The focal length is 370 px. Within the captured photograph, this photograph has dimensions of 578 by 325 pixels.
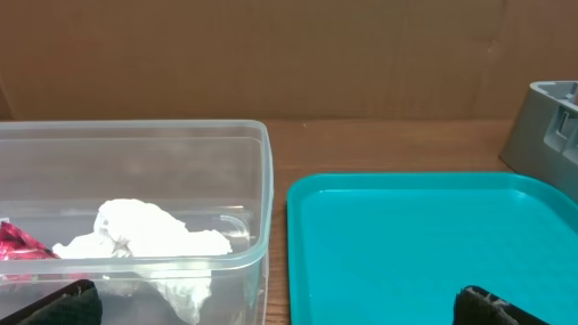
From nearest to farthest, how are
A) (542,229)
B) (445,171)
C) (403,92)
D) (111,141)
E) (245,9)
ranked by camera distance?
1. (111,141)
2. (542,229)
3. (445,171)
4. (245,9)
5. (403,92)

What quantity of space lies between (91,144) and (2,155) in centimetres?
8.6

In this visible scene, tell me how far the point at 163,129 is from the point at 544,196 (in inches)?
16.30

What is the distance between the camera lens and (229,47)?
56.6 centimetres

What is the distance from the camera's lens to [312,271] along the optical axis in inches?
12.52

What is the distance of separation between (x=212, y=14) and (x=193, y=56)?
0.072m

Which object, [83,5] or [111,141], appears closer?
[111,141]

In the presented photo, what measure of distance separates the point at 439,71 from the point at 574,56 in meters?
0.206

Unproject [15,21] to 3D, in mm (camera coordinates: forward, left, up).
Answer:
(556, 420, 217)

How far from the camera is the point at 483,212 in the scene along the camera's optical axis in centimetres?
39.7

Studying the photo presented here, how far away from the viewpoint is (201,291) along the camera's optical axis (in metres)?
0.205

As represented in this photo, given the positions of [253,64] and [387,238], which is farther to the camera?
[253,64]

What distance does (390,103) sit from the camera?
612 millimetres

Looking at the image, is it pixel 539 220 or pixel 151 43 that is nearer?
pixel 539 220

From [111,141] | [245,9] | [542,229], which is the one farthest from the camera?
[245,9]

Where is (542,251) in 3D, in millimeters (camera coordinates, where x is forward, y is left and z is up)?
(346, -235, -83)

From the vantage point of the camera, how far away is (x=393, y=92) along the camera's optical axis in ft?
1.976

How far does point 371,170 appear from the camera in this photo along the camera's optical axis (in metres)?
0.473

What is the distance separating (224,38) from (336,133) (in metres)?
0.223

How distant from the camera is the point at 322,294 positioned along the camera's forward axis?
297 millimetres

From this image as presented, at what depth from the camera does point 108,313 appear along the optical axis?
0.683ft

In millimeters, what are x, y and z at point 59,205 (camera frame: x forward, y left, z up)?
(376, 239, -45)

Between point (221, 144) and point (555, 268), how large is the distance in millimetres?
319
